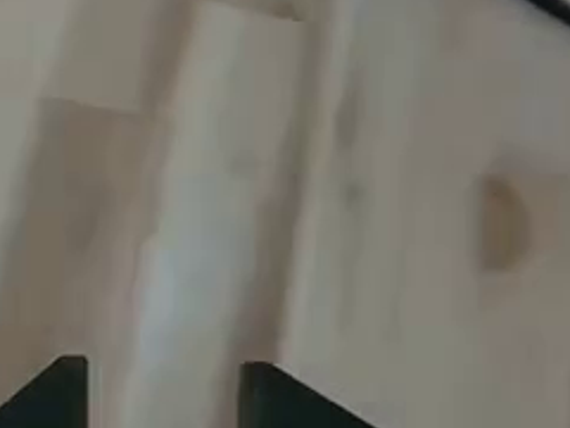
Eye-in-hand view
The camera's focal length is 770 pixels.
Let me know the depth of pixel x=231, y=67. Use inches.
about 10.3 inches
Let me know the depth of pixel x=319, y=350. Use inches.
about 9.1 inches
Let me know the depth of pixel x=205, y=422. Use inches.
about 8.4 inches
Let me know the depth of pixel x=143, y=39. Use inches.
about 10.1 inches
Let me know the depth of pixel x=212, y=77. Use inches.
about 10.1 inches
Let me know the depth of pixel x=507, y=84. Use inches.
about 11.3 inches
